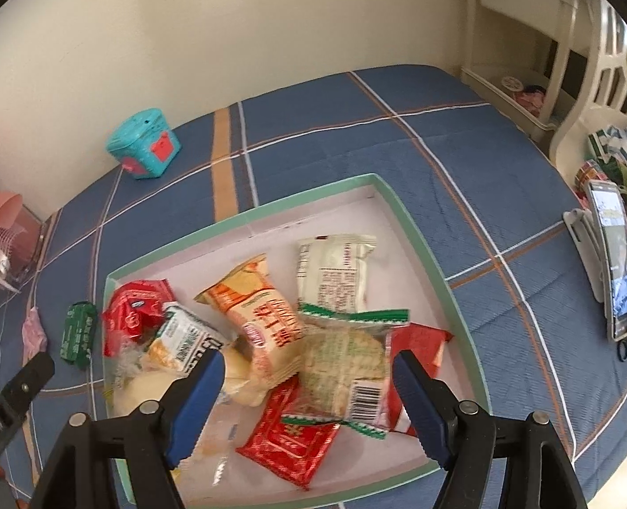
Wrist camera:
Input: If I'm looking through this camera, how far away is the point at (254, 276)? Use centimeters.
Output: 19.4
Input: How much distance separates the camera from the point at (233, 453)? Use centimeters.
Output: 16.0
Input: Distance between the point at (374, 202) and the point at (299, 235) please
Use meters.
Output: 0.077
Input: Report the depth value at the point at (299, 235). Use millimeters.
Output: 246
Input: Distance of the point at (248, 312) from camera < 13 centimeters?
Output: No.
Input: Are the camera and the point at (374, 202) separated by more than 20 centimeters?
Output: Yes.
